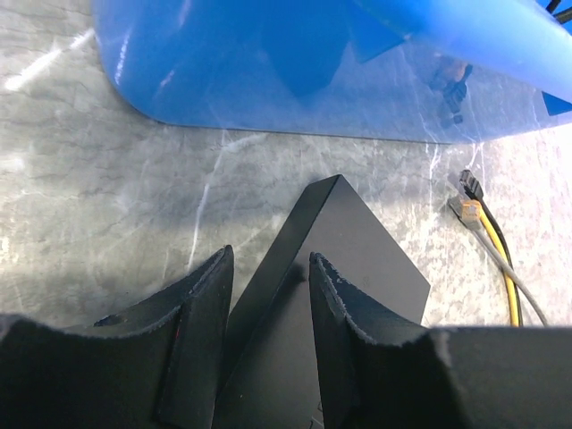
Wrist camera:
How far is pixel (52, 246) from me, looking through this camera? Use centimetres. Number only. 11.8
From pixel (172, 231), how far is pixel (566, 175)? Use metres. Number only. 0.736
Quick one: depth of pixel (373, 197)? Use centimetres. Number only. 23.9
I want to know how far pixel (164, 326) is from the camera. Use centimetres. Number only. 7.0
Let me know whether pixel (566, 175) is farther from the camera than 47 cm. Yes
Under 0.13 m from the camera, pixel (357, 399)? Yes
